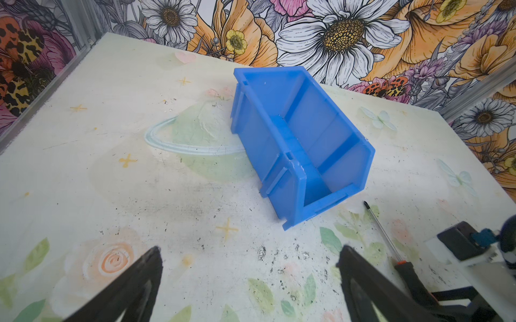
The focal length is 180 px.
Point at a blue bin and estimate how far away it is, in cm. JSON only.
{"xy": [310, 154], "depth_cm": 38.5}
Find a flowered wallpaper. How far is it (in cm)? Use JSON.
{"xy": [38, 47], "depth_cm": 34.8}
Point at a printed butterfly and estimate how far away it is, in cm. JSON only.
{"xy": [391, 88], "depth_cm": 61.6}
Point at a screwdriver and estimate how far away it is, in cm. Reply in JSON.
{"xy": [420, 293], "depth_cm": 27.0}
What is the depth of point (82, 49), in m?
0.45
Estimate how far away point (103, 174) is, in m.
0.27
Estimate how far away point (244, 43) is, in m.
0.50
